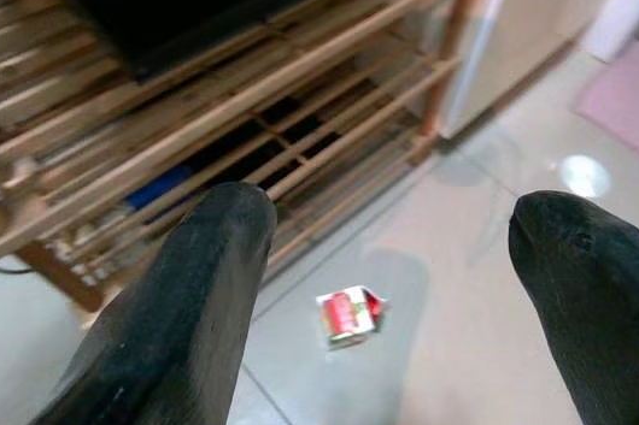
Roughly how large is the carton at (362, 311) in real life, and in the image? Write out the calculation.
Physical span ≈ 9.6 cm
Opposite edges: (324, 322), (385, 305)
Span in the image = √((385 - 324)² + (322 - 305)²) = 63 px
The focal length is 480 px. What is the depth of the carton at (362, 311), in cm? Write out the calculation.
Distance from the camera = focal length · physical span / span in the image = 480 · 9.6 / 63 = 73.1 cm
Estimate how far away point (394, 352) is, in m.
0.758
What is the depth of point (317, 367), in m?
0.746
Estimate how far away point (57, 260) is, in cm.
42.4
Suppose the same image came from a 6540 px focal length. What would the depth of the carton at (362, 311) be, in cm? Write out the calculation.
Distance from the camera = focal length · physical span / span in the image = 6540 · 9.6 / 63 = 996.6 cm
